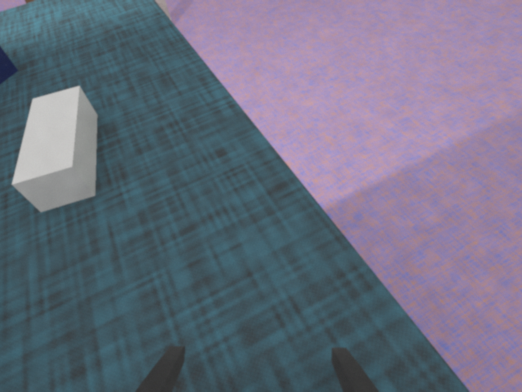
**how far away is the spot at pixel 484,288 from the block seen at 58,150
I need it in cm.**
101.7

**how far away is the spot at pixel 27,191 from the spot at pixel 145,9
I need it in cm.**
31.3

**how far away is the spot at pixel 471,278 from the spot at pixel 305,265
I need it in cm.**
92.8

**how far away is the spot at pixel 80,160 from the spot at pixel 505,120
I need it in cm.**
146.5

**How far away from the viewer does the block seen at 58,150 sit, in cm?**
23.1

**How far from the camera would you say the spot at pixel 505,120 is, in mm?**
1267

